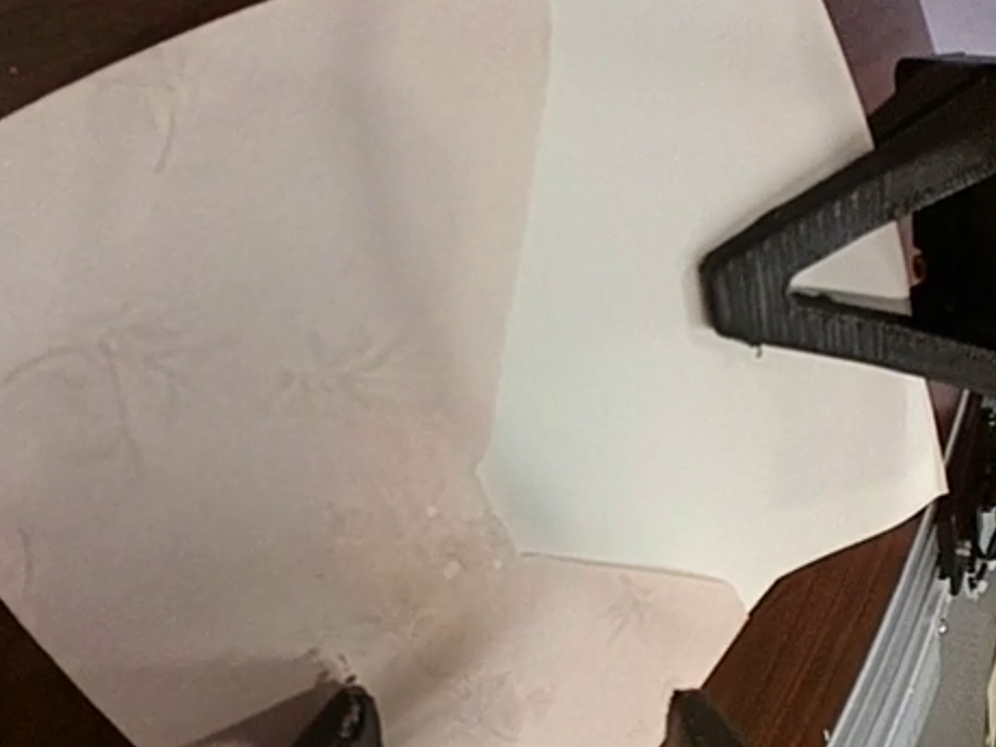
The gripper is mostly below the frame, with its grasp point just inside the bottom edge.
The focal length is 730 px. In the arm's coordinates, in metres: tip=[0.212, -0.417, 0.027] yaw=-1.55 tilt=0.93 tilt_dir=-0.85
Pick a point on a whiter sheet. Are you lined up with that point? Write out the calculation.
Whiter sheet: at (715, 195)
Going straight down, the gripper lands at: (441, 693)
Offset right in the image ≈ 0.037 m
Offset up in the image ≈ 0.082 m
Image right, in the arm's axes = (cos(yaw), sin(yaw)) = (cos(-1.55), sin(-1.55)) = (0.021, -1.000)
Image up, in the arm's axes = (-sin(yaw), cos(yaw)) = (1.000, 0.021)
Move = offset right * image right + offset up * image up = 0.037 * (0.021, -1.000) + 0.082 * (1.000, 0.021) = (0.083, -0.035) m
New position = tip + move = (0.212, -0.417) + (0.083, -0.035) = (0.295, -0.452) m
Length of the move = sqrt(0.083^2 + (-0.035)^2) = 0.090 m
Lined up (within 0.02 m)? 0.090 >= 0.02, so no
